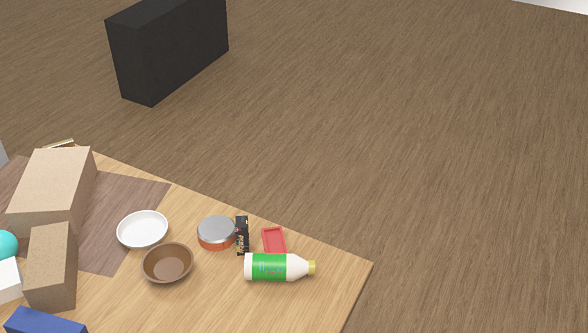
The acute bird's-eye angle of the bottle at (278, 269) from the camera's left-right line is 0 deg.
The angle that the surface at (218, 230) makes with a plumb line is 90 deg.
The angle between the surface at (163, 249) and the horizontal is 52 deg.
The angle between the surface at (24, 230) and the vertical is 0 deg.
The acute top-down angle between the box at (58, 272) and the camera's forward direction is 17 deg.
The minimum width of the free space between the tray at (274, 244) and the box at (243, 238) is 3.0 cm.
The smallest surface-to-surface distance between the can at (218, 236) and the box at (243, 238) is 0.7 cm.
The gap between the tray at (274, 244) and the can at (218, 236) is 5.6 cm.
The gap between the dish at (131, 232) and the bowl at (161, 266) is 1.8 cm.
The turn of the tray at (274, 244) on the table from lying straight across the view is 80 deg.
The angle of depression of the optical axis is 40 deg.
